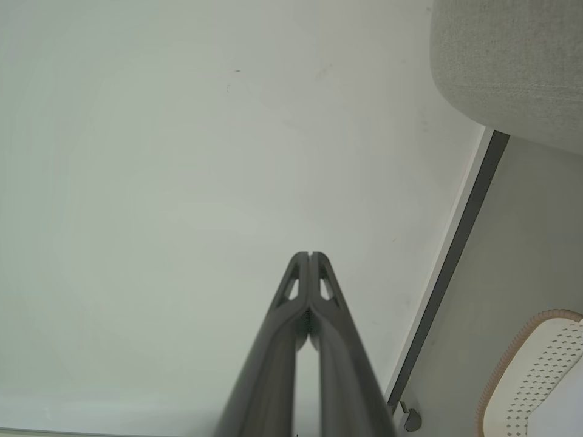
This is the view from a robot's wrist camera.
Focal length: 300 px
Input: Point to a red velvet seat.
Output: There isn't a red velvet seat in this view.
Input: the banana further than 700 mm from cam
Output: I can't answer that: there isn't a banana in the photo.
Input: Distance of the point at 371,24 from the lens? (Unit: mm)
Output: The distance between the lens and the point at 371,24 is 555 mm.
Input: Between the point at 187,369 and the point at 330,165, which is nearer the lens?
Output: Weighing the point at 330,165 against the point at 187,369 for camera distance, the nearer is the point at 330,165.
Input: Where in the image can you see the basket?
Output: 538,357
